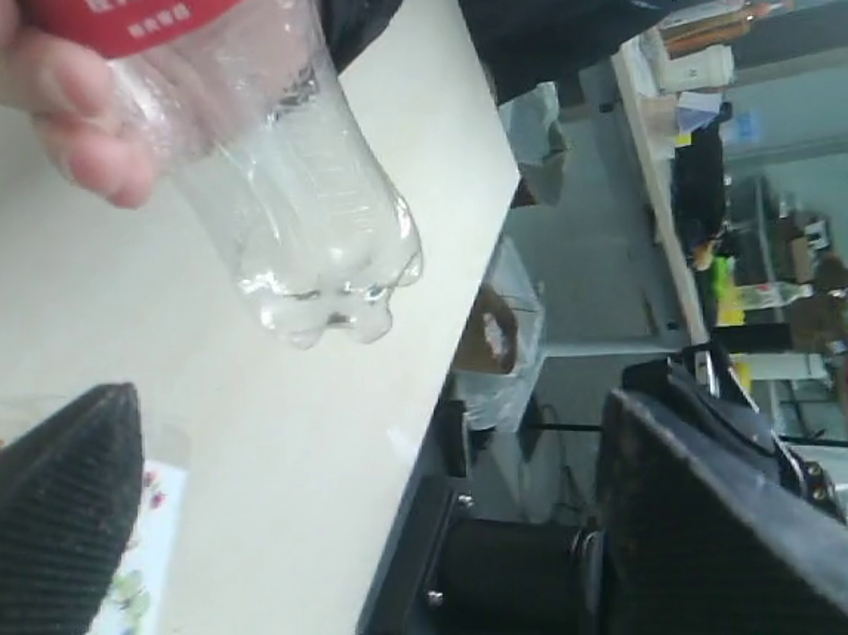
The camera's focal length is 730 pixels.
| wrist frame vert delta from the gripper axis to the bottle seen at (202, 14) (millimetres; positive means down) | -64 |
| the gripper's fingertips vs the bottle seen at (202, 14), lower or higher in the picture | lower |
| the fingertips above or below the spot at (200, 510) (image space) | above |
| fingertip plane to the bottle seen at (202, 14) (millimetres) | 54 |
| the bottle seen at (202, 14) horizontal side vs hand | left |
